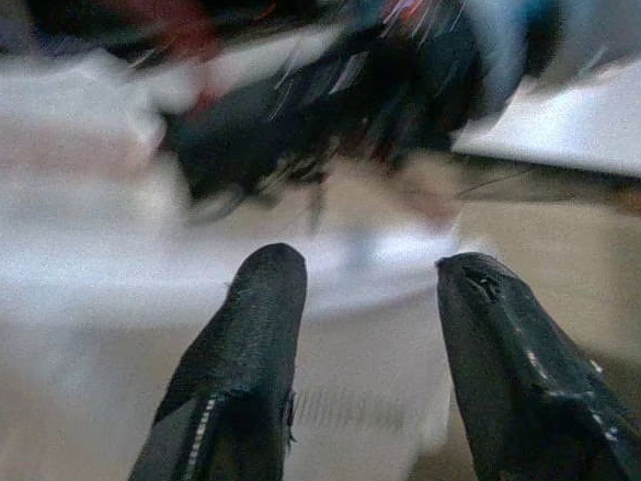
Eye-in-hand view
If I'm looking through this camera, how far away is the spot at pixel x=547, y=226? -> It's about 85.3 centimetres away.
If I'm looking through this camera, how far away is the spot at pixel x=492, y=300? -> It's about 7.3 centimetres away.
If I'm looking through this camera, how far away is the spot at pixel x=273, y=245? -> It's about 10.6 centimetres away.
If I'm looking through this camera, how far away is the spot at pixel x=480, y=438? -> It's about 7.3 centimetres away.
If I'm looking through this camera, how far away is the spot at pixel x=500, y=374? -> It's about 6.6 centimetres away.
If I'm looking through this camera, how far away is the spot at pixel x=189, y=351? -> It's about 6.7 centimetres away.
